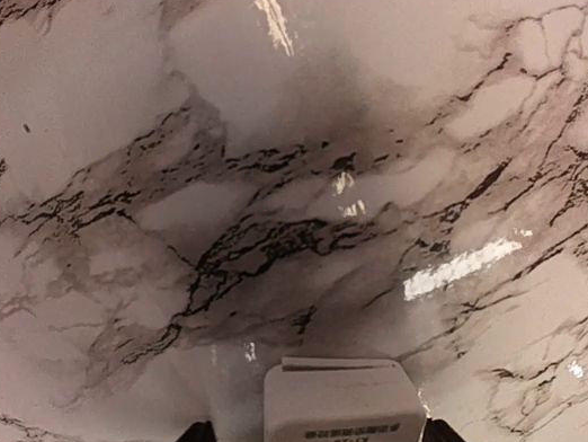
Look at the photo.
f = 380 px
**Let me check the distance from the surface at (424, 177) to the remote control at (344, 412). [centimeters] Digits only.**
5.1

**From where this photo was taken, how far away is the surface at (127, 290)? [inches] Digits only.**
3.2

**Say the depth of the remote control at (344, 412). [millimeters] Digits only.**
70

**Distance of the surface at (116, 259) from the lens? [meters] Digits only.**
0.078

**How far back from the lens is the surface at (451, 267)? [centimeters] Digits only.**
8.2

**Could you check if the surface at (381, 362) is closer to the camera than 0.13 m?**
Yes.

